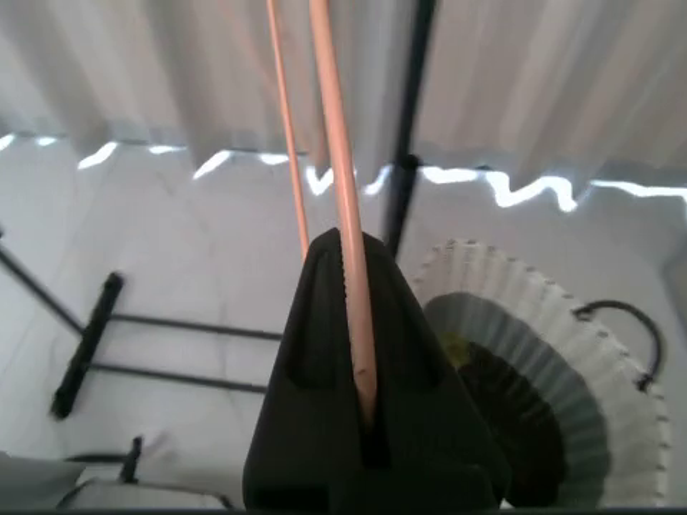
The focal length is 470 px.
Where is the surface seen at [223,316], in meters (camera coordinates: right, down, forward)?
(-0.330, 0.163, 1.252)

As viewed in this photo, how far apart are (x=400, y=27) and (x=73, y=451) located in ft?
4.112

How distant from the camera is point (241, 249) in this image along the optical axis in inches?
54.16

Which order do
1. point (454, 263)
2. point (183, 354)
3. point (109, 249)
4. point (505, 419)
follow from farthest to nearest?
point (109, 249) → point (183, 354) → point (505, 419) → point (454, 263)

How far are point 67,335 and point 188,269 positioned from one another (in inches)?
14.48

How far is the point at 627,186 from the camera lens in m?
1.526

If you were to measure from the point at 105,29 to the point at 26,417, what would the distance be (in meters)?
1.045

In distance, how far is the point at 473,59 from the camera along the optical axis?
3.969 ft

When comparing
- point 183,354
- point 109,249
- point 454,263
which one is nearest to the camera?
point 454,263

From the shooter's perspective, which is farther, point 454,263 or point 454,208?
point 454,208

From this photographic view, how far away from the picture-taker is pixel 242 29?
46.67 inches

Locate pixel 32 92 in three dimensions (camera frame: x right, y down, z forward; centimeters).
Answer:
(-101.1, -53.8, 141.3)

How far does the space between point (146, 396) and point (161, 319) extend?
8.34 inches

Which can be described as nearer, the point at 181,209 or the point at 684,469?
the point at 684,469

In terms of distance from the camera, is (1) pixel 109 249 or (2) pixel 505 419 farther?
(1) pixel 109 249

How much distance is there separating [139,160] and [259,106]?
1.613 ft

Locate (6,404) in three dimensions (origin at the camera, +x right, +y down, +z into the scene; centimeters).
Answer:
(-85.7, 37.4, 110.0)

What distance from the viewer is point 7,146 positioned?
157.6cm

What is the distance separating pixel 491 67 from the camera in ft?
4.036

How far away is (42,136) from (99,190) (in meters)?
0.369

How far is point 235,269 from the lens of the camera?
1337mm

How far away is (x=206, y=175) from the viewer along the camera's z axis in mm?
1526

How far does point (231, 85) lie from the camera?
1.346m
